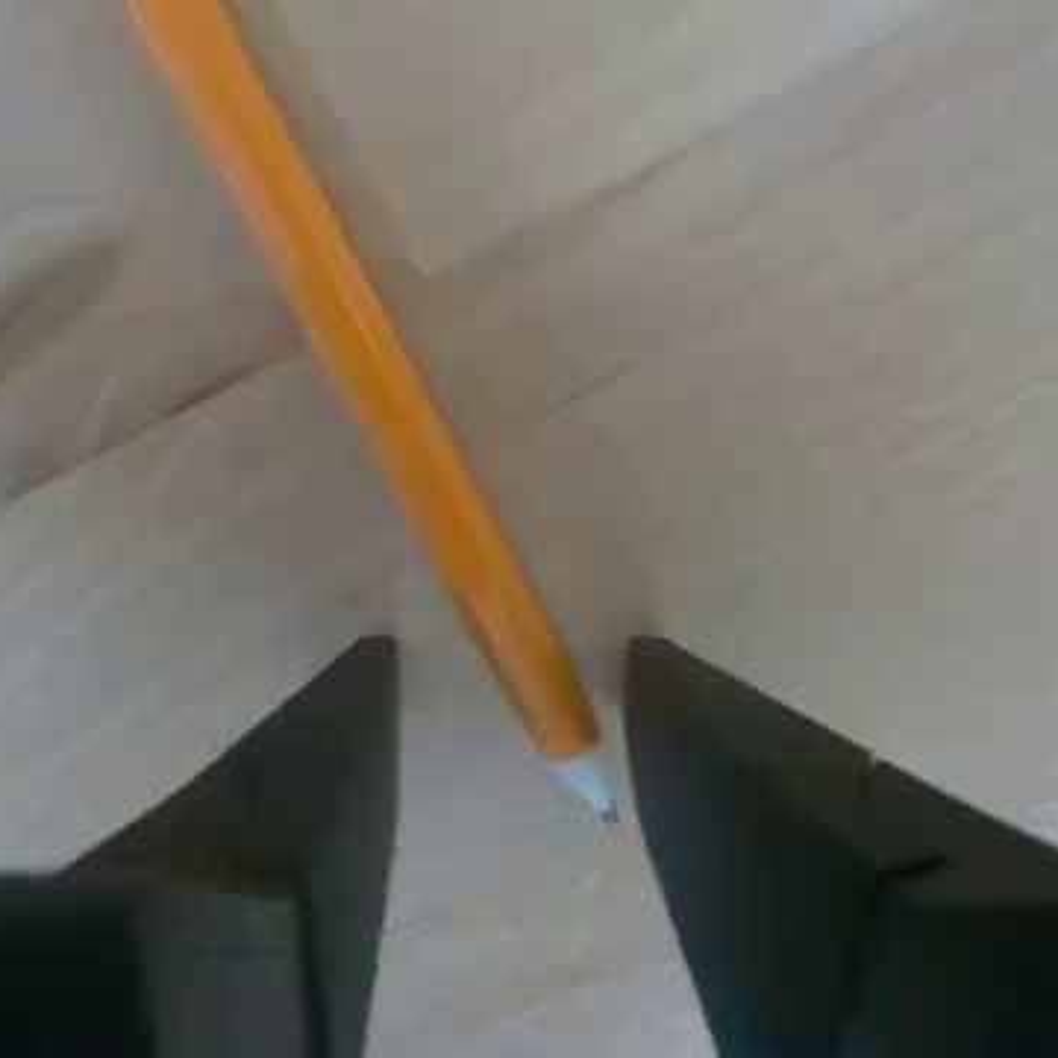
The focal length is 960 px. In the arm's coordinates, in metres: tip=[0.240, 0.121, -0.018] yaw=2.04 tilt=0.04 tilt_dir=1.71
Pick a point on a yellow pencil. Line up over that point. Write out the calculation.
Yellow pencil: pixel (345, 324)
Spot straight below the gripper: (494, 688)
Offset right in the image ≈ -0.016 m
Offset up in the image ≈ 0.042 m
Image right, in the arm's axes = (cos(yaw), sin(yaw)) = (cos(2.04), sin(2.04)) = (-0.452, 0.892)
Image up, in the arm's axes = (-sin(yaw), cos(yaw)) = (-0.892, -0.452)
Move = offset right × image right + offset up × image up = -0.016 × (-0.452, 0.892) + 0.042 × (-0.892, -0.452) = (-0.030, -0.033) m
Target = tip + move = (0.240, 0.121) + (-0.030, -0.033) = (0.210, 0.088) m
Distance to move = √((-0.030)² + (-0.033)²) = 0.045 m
Lined up before the move (within 0.02 m)? 0.045 ≥ 0.02, so no
